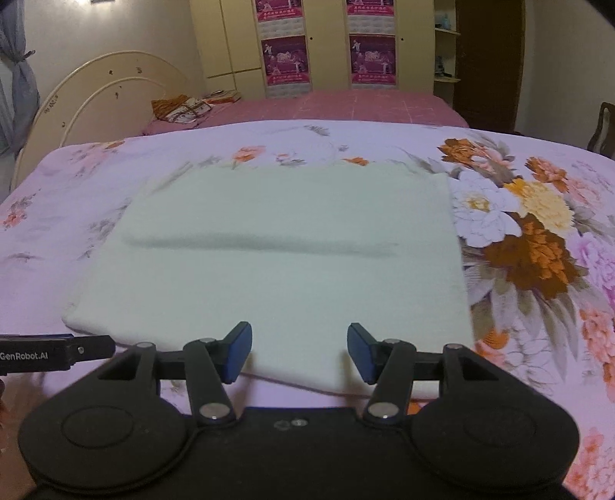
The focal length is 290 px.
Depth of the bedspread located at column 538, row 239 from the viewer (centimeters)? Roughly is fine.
23 cm
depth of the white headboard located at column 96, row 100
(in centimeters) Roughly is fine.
108 cm
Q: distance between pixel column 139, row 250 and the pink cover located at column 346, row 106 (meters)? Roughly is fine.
1.47 m
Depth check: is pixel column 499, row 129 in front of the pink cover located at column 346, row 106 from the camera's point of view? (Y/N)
N
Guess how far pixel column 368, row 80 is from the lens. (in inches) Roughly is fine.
81 in
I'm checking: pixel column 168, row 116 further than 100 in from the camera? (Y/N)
N
